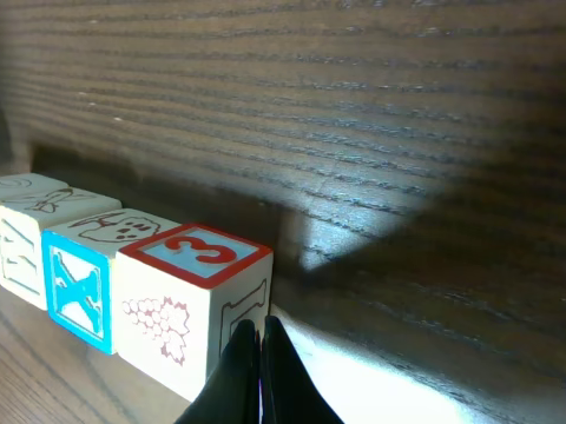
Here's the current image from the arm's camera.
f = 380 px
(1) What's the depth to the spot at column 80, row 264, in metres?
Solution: 0.096 metres
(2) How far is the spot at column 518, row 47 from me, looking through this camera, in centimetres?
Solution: 7.0 centimetres
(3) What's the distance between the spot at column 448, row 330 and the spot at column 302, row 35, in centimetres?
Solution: 7.3 centimetres
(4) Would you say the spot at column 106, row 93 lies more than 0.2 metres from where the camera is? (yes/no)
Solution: No
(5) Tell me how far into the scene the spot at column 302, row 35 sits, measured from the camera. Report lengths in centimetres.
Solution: 8.7 centimetres
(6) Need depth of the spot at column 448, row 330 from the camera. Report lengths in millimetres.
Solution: 86 millimetres
